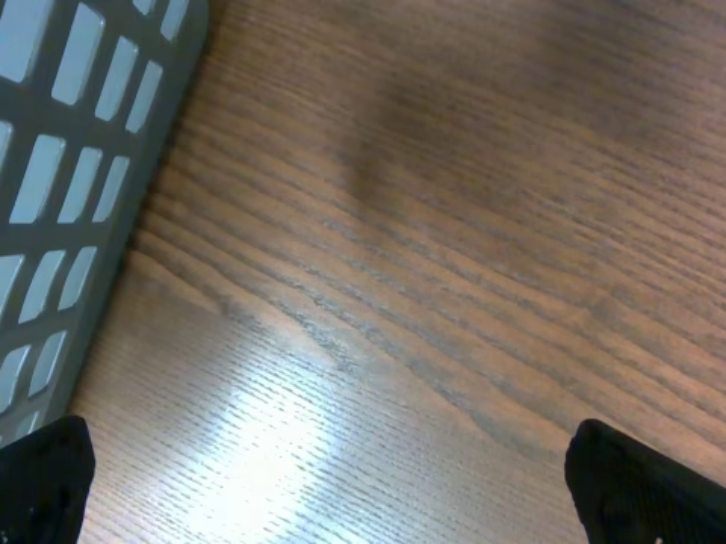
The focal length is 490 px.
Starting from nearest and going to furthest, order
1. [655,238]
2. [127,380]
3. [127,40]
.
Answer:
[127,40] → [655,238] → [127,380]

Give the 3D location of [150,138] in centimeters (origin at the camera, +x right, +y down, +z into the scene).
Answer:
(-9.2, -5.8, 20.6)

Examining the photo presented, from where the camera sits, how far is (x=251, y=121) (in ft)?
0.744

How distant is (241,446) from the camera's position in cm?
23.5

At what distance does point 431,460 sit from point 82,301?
0.554 feet

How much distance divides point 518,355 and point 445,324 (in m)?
0.035

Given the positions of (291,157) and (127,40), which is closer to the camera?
(127,40)

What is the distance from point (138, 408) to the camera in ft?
0.780

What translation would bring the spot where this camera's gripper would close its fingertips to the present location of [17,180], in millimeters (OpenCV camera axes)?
(-85, -59, 31)

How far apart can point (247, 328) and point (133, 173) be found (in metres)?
0.086

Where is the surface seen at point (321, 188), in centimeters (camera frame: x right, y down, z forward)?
(-1.9, -3.9, 22.6)

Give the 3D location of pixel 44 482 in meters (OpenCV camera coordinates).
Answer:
(-0.053, 0.035, 0.077)

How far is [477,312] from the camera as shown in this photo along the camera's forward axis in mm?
223

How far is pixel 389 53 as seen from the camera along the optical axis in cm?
22.1

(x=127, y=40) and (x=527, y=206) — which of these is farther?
(x=527, y=206)

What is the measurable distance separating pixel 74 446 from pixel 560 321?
0.194m

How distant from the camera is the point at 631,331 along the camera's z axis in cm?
21.9

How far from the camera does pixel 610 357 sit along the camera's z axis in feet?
0.723

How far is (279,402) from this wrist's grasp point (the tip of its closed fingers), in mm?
144

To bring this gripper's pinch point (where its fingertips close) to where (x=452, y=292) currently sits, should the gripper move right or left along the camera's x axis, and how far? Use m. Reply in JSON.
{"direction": "right", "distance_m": 0.048}

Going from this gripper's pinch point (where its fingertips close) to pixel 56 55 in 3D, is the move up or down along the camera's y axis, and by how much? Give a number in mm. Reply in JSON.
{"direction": "up", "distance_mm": 91}

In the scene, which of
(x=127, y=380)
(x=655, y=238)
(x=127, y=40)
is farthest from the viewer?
(x=127, y=380)

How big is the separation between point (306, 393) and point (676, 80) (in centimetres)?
21.0

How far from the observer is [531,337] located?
0.222 meters

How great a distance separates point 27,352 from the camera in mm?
166

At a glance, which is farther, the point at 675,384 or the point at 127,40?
the point at 675,384

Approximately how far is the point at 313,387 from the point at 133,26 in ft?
0.537
